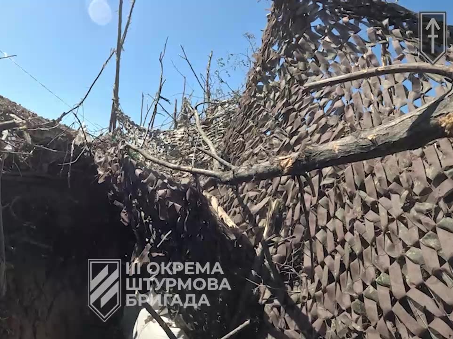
[request] Say whether the thin twig near <0, 233> sits closer to the lens than the bare tree branch near <158, 93> does.
[reply] yes
[request] Are the camera and the surface at <394, 17> separated by more than 1.1m?
[reply] yes
[request] Please tell me the depth of the surface at <20, 226> as seen from the camera. Answer in m.
[reply] approximately 3.52m
[request] Calculate the distance from the thin twig near <0, 233> to the bare tree branch near <158, 93>. Answer in m.
[reply] approximately 1.38m
